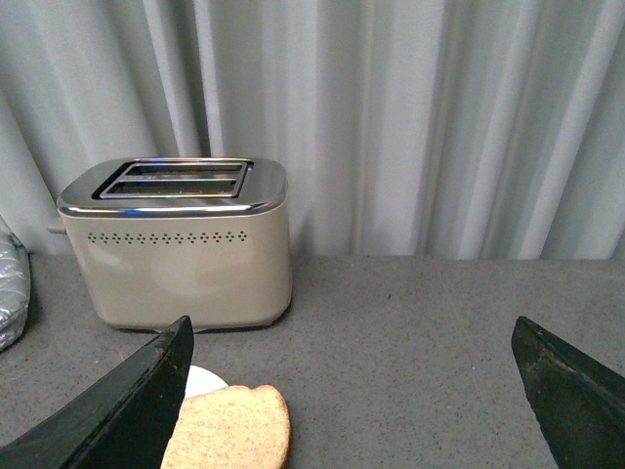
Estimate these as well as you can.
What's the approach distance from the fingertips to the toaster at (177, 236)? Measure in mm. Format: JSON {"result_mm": 282}
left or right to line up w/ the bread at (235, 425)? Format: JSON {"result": "left"}
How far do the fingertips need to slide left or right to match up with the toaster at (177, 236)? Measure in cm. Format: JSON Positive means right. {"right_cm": -15.3}
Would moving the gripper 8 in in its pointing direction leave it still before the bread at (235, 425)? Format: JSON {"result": false}
